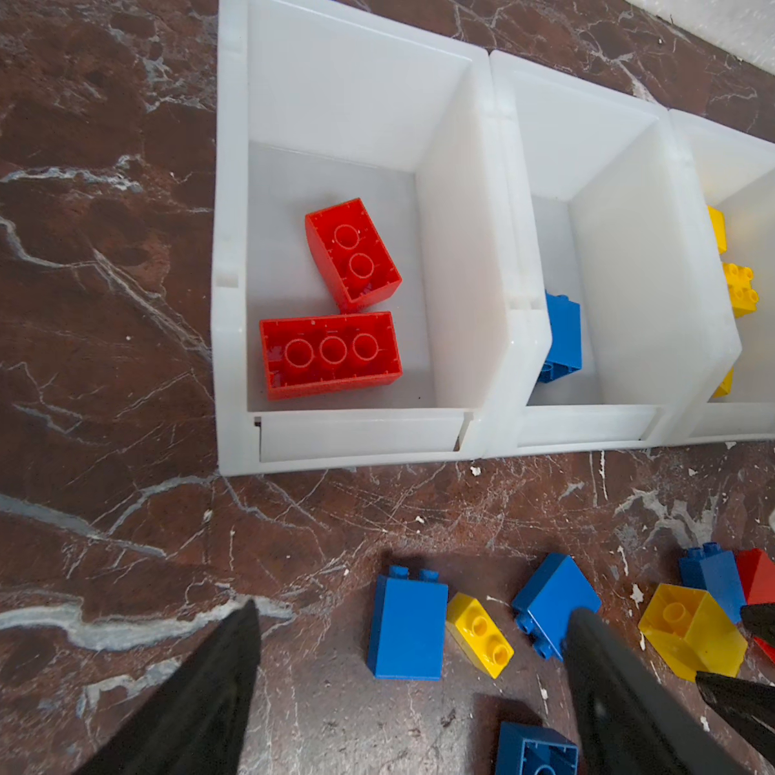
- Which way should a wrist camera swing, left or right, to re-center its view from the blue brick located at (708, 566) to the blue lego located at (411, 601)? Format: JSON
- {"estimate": "left"}
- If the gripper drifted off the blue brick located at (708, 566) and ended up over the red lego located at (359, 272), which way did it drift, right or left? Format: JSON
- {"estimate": "left"}
